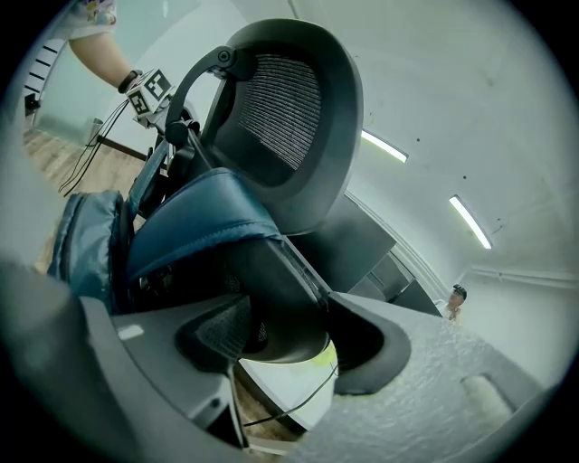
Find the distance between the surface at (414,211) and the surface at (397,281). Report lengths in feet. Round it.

9

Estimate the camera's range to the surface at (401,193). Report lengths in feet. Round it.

8

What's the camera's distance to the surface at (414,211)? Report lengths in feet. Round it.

8

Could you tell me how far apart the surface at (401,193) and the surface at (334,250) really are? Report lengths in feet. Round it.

10

